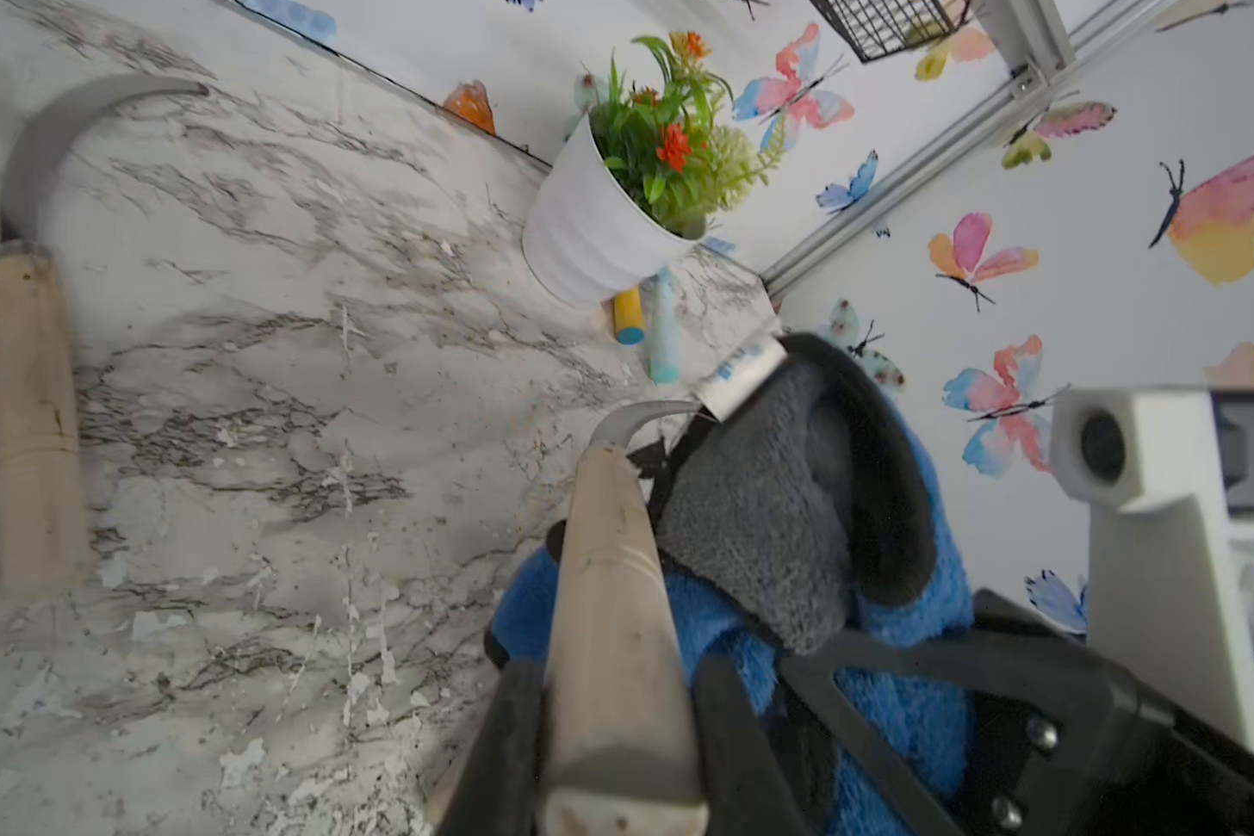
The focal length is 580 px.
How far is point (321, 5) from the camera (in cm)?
45.4
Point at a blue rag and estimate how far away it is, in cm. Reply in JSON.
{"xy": [919, 710], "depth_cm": 14.6}
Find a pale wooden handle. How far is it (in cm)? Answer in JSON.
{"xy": [46, 556], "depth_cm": 19.3}
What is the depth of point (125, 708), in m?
0.206
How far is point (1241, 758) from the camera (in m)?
0.121
